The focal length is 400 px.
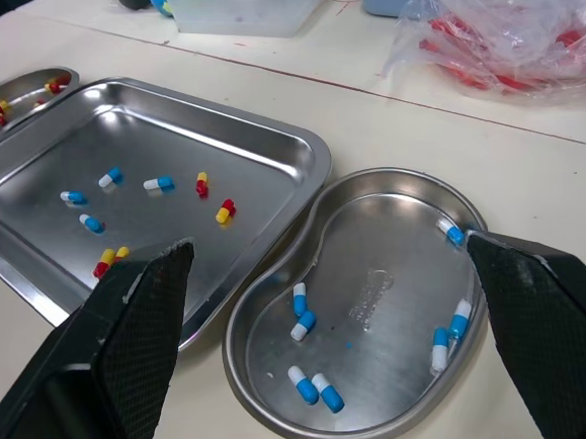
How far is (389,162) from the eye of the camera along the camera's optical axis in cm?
29.7

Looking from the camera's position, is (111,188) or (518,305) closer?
(518,305)

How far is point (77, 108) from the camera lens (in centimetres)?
40.7

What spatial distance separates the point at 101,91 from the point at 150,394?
418 mm

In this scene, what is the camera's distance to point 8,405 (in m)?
0.05

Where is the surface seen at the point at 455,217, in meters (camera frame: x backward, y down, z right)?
(-0.243, -0.001, 0.100)

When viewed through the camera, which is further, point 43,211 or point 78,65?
point 78,65

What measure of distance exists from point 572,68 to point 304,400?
290 millimetres

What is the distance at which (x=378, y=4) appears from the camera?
1.458 ft

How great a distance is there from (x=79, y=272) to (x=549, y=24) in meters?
0.37

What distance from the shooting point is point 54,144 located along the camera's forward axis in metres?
0.39

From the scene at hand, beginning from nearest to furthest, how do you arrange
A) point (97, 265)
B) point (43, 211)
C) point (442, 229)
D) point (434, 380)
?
point (434, 380)
point (442, 229)
point (97, 265)
point (43, 211)

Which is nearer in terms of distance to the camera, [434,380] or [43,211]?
[434,380]

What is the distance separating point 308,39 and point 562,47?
0.858ft

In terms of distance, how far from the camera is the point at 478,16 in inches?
11.79

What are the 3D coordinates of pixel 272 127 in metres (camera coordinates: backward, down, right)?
(-0.316, -0.073, -0.016)

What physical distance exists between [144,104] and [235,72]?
0.10 metres

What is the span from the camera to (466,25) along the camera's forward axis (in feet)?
1.06

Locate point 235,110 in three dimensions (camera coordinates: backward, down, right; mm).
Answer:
(-342, -94, -50)

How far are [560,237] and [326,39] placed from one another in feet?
1.07

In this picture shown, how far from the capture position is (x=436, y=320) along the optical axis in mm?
211

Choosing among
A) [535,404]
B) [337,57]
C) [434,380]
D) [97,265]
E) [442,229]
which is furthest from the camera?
[337,57]

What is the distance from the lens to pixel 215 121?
351 millimetres
